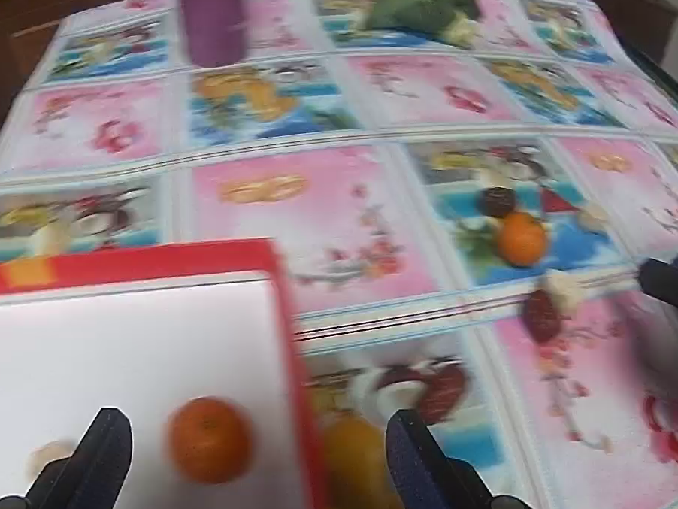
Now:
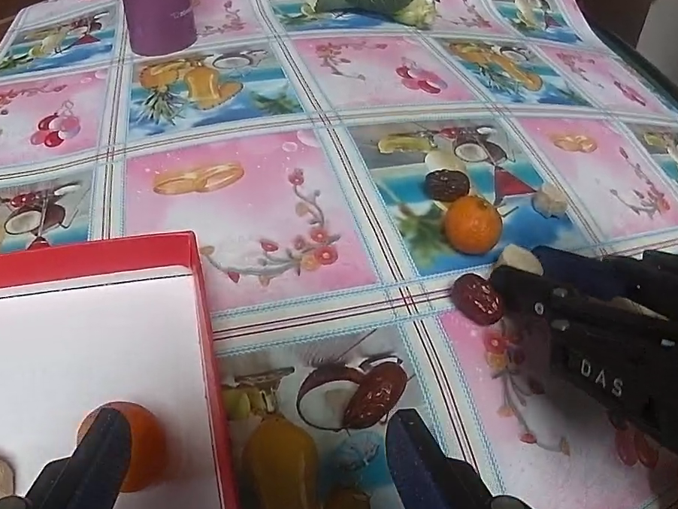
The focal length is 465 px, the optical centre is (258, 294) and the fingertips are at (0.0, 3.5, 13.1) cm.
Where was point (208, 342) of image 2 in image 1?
[287, 343]
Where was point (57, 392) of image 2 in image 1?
[133, 389]
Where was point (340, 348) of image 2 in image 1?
[407, 351]
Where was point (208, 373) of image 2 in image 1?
[288, 372]
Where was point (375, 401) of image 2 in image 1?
[440, 399]
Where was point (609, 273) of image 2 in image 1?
[646, 286]
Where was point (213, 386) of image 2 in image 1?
[293, 385]
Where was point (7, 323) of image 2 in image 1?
[77, 322]
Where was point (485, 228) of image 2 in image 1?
[533, 243]
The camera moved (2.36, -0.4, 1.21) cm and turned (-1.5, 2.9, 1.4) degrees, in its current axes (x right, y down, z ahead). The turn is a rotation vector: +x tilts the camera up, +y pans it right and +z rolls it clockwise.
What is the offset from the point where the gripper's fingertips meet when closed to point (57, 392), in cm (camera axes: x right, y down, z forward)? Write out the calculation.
In image 1: (133, 389)
Lens distortion: too large to triangulate
Depth by eye: about 18.4 cm
Right of the camera: about -8.7 cm
Down from the camera: about 4.2 cm
Offset = (right, down, depth) - fingertips = (-8.7, 4.2, 18.4) - (0.0, 3.5, 13.1) = (-8.7, 0.7, 5.3) cm
Is that point where the fingertips would close? no
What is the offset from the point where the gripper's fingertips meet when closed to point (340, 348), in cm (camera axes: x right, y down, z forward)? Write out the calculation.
In image 1: (407, 351)
Lens distortion: too large to triangulate
Depth by eye: about 20.2 cm
Right of the camera = (x - centre x) * depth / focal length = (340 - 258) * 20.2 / 465 = 3.6 cm
Down from the camera = (y - centre y) * depth / focal length = (348 - 294) * 20.2 / 465 = 2.3 cm
Offset = (right, down, depth) - fingertips = (3.6, 2.3, 20.2) - (0.0, 3.5, 13.1) = (3.6, -1.2, 7.1) cm
Is that point where the fingertips would close? no
